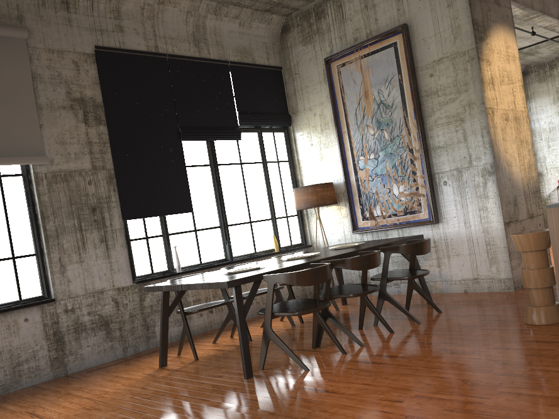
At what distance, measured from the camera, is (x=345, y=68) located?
959cm

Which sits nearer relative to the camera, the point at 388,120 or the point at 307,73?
the point at 388,120

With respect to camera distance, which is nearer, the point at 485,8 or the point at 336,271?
the point at 485,8

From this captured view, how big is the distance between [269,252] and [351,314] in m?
2.27

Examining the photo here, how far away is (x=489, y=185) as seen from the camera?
8.06 meters

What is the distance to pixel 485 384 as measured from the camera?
426cm

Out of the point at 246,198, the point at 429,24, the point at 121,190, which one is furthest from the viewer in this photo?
the point at 246,198

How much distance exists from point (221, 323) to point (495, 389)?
5408 mm

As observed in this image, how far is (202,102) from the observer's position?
9224 mm

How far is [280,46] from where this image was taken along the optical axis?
10.7 metres

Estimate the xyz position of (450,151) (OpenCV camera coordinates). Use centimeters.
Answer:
(256, -86, 844)

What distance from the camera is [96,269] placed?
7.54 metres

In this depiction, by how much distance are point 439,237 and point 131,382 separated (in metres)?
5.09

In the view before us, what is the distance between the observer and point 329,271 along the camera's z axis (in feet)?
18.9

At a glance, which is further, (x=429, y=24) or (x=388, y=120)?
(x=388, y=120)

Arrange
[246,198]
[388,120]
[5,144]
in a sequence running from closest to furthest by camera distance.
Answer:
[5,144] → [388,120] → [246,198]

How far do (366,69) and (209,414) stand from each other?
21.3ft

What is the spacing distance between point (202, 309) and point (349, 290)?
182 centimetres

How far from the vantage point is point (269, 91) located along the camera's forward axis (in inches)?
408

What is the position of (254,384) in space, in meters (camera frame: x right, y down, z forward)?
(-0.24, 1.68, 5.26)

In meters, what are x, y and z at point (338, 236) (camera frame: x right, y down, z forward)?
(1.07, 0.49, 10.12)

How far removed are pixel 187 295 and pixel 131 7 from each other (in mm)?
4412

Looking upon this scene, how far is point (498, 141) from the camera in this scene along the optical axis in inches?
321
